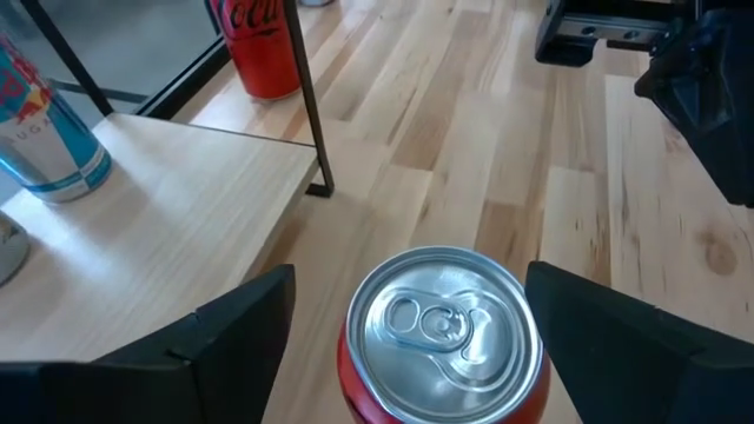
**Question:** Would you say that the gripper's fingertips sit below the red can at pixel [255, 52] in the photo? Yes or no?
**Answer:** Yes.

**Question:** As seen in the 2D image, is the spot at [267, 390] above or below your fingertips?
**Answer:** Below.

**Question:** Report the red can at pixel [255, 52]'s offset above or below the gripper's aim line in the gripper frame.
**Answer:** 3 in up.

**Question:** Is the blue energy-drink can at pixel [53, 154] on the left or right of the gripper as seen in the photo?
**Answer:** Left.

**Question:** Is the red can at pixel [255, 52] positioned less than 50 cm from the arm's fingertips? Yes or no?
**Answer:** Yes.

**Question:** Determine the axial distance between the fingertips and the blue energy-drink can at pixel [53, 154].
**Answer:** 5 in.

